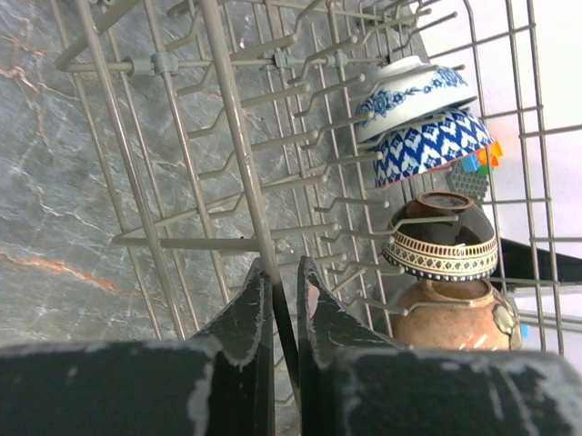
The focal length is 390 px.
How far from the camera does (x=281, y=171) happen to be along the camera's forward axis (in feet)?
1.168

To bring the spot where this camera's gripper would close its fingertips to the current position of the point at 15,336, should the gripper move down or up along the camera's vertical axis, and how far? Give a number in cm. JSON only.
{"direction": "down", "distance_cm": 4.4}

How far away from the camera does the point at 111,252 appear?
0.808ft

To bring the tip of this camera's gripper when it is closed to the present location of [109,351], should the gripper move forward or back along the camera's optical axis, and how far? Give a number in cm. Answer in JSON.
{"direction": "back", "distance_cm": 11.4}

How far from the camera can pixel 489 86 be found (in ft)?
1.997

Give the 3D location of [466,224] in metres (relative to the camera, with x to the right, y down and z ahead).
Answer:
(0.161, 0.006, 0.359)

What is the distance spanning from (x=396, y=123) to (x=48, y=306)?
293 millimetres

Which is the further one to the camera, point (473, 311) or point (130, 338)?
point (473, 311)

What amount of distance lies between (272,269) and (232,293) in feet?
0.639

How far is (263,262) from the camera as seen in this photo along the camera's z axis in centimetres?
12.5

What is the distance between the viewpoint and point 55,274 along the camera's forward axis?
8.79 inches

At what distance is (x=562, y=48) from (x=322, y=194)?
416mm

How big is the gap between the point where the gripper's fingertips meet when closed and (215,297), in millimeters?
167

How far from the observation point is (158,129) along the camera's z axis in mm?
272

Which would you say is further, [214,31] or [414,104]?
[414,104]

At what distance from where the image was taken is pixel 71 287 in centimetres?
22.9

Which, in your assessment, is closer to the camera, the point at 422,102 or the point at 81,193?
the point at 81,193

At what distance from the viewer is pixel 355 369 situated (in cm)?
3.7

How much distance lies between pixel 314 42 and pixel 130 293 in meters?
0.287

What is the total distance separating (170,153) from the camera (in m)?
0.277

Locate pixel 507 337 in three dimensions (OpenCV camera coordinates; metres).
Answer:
(0.209, 0.115, 0.374)

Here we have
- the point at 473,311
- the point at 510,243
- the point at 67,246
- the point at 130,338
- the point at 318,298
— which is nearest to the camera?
the point at 318,298

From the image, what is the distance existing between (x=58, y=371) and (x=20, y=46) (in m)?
0.246

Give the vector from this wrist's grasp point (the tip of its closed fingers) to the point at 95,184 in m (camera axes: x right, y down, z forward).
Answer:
(-0.119, -0.039, 0.092)

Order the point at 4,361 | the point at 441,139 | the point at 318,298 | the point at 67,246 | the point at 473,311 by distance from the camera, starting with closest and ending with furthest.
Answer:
the point at 4,361
the point at 318,298
the point at 67,246
the point at 441,139
the point at 473,311

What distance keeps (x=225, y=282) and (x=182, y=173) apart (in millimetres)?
86

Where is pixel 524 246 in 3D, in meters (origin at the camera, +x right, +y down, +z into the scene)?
(0.363, 0.045, 0.605)
